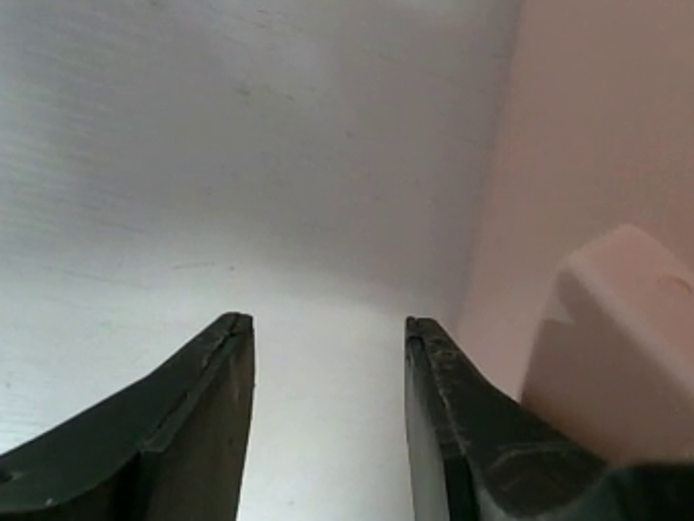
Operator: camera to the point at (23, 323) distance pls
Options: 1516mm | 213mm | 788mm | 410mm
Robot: 213mm
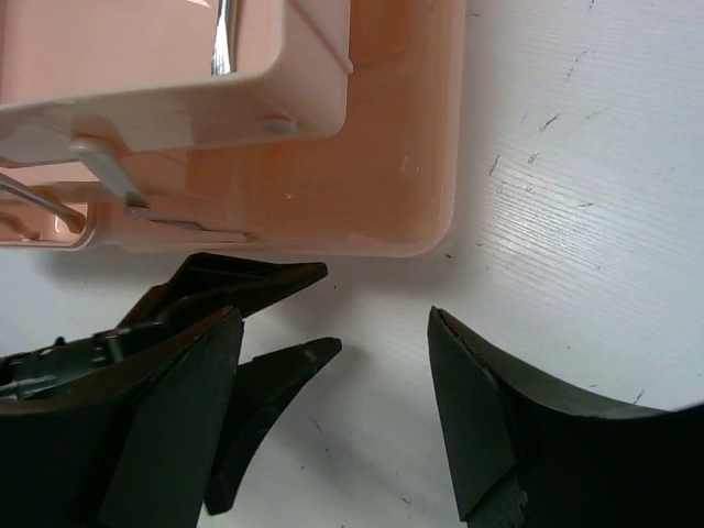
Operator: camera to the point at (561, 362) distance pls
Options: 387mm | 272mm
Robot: 272mm
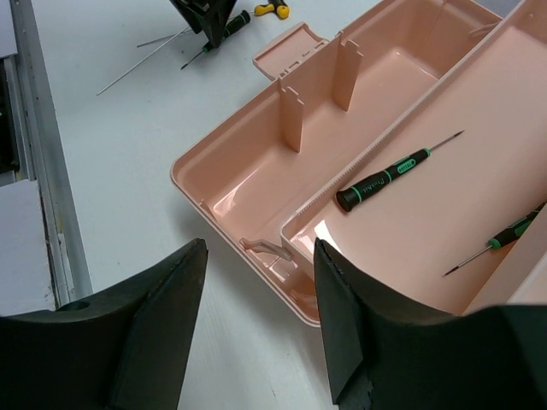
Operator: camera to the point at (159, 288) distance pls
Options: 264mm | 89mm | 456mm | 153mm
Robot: 89mm
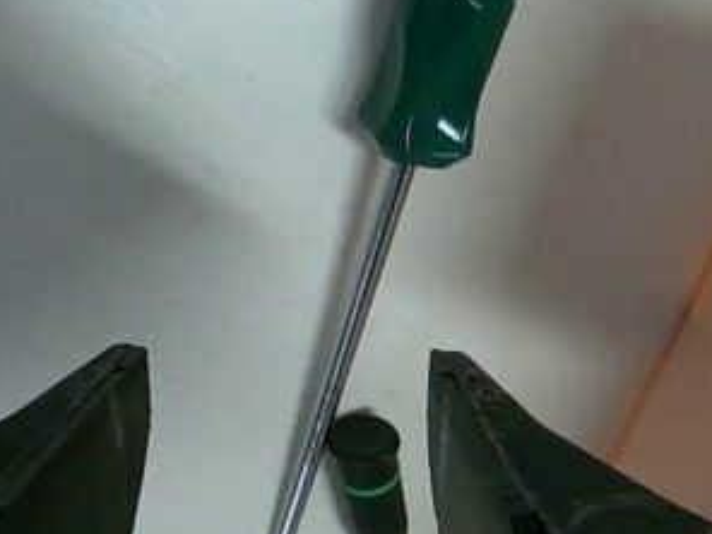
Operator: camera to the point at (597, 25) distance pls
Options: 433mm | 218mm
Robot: 218mm
